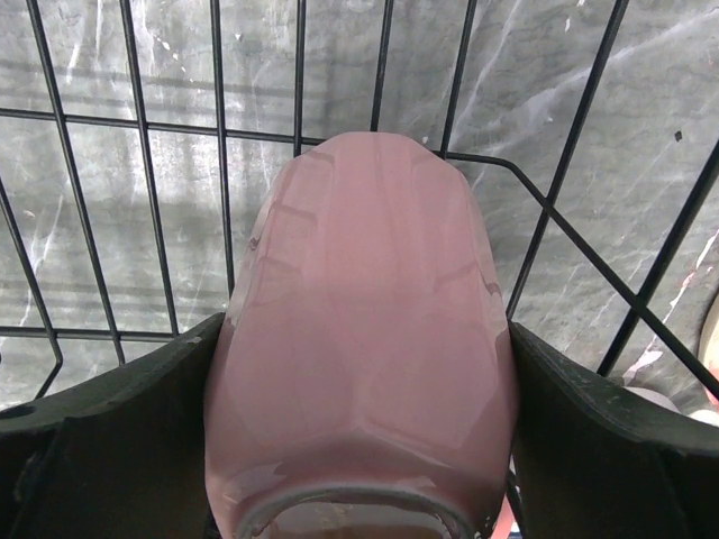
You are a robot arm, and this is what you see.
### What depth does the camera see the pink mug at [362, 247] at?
Approx. 11.5 centimeters.

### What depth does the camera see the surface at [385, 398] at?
Approx. 9.3 centimeters.

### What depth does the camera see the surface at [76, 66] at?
Approx. 18.1 centimeters.

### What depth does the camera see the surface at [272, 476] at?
Approx. 9.0 centimeters.

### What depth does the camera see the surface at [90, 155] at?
Approx. 20.0 centimeters.

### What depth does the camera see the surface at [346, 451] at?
Approx. 8.8 centimeters.

